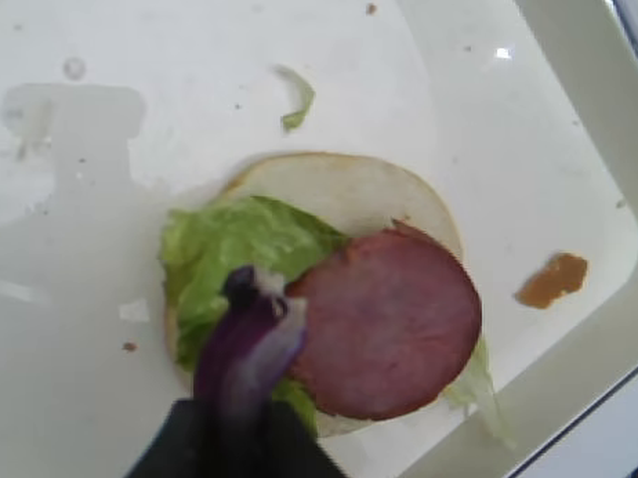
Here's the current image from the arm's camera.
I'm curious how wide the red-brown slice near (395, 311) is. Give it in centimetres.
around 5.5 cm

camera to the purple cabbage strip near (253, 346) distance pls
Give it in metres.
around 0.111 m

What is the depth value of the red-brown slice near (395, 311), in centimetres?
around 19.2 cm

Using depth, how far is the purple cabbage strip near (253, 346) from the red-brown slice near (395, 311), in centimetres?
around 9.2 cm

